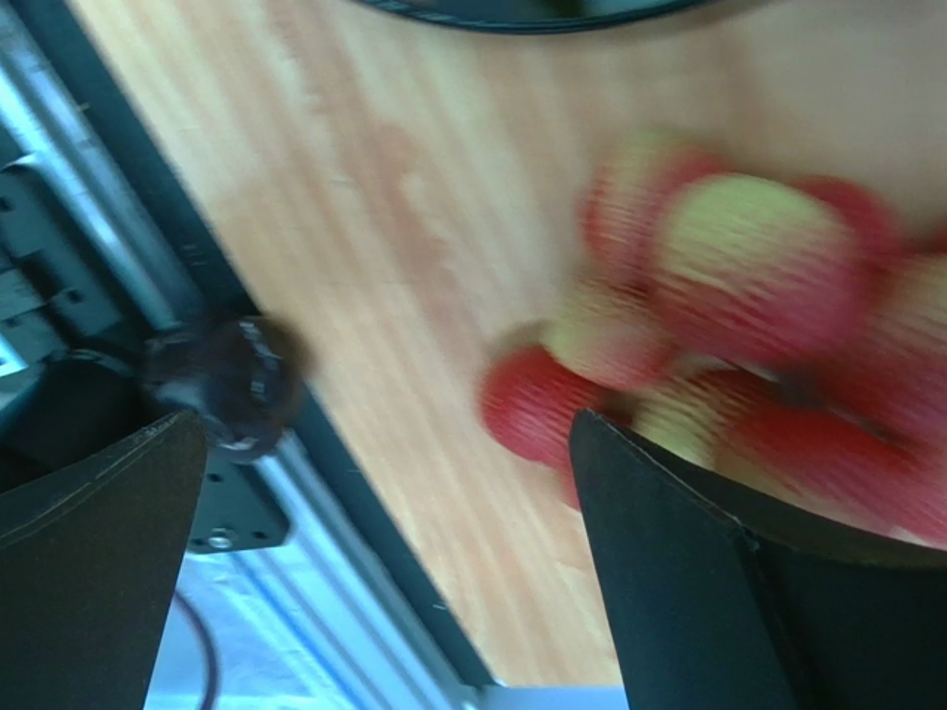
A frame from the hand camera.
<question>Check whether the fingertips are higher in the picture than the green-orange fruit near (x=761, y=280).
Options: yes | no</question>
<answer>no</answer>
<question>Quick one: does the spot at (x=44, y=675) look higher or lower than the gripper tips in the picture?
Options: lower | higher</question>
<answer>lower</answer>
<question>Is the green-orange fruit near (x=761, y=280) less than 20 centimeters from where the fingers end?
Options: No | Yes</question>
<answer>Yes</answer>
